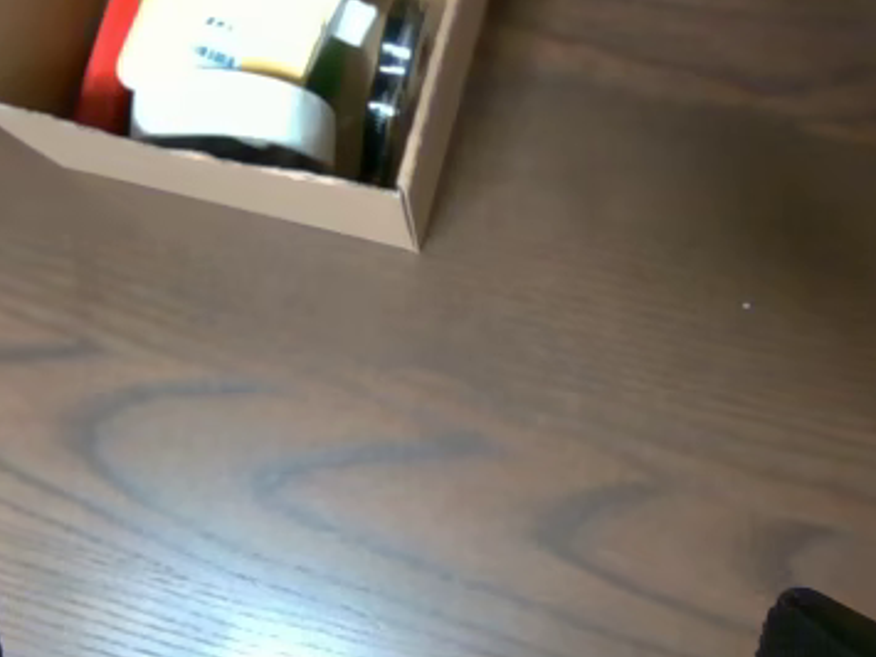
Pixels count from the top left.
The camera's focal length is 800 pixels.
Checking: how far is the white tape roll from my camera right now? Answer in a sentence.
The white tape roll sits 29.5 centimetres from the camera.
